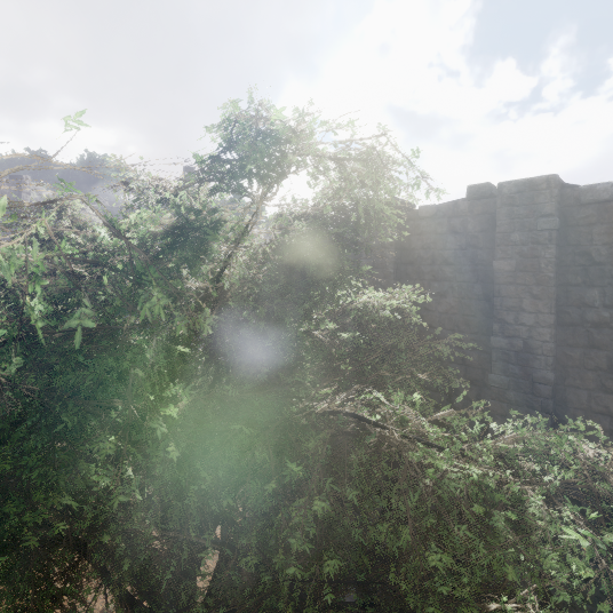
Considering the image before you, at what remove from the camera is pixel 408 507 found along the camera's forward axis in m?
2.66

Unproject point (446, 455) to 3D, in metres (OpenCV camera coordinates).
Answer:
(1.12, 1.20, 3.09)

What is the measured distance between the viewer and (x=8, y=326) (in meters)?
2.07

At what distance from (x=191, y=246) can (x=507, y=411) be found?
9.22 m

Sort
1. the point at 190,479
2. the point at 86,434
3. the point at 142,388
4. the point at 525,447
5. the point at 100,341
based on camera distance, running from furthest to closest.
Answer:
the point at 525,447 → the point at 190,479 → the point at 86,434 → the point at 100,341 → the point at 142,388

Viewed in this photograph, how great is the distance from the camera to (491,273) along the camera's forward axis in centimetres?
1030

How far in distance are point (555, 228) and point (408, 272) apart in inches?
161

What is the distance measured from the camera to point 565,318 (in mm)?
9172

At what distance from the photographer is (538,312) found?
362 inches

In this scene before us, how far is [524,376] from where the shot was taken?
30.9 feet

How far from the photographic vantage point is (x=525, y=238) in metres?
9.37

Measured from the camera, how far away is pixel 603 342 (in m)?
8.70

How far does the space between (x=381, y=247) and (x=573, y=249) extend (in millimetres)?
5065

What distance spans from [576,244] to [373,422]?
812 cm

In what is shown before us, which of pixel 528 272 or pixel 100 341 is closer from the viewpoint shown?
pixel 100 341

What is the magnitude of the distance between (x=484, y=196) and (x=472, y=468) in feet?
30.9

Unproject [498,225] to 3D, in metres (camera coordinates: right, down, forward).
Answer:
(4.97, -2.13, 9.80)

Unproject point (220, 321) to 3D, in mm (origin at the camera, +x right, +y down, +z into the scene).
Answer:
(-768, 129, 3186)

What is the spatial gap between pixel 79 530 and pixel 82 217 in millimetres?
8581

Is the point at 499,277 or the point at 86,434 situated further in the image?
the point at 499,277

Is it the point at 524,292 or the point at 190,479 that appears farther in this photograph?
the point at 524,292

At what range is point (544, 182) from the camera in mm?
9080

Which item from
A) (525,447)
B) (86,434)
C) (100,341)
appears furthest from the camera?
(525,447)
